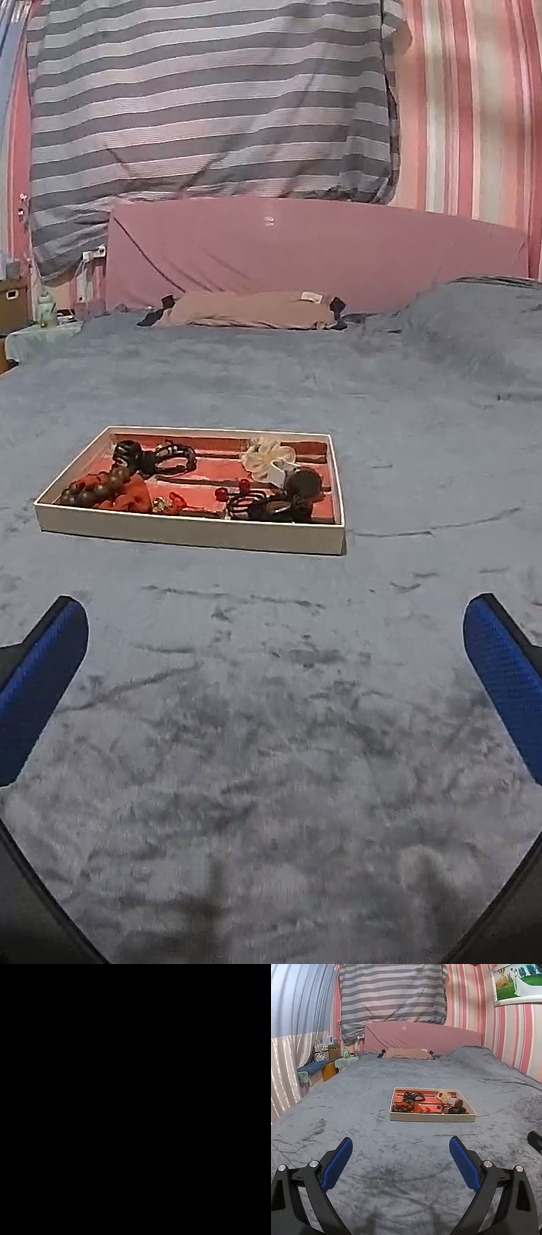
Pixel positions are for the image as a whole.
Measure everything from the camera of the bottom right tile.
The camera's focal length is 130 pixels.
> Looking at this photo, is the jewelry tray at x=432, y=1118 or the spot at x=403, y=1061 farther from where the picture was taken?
the spot at x=403, y=1061
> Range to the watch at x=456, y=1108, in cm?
51.5 centimetres
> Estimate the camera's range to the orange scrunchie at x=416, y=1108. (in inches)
19.3 inches
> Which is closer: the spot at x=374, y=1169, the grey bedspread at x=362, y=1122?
the spot at x=374, y=1169
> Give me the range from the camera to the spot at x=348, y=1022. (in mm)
1720 millimetres
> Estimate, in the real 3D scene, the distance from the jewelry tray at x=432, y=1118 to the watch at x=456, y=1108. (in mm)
141 millimetres
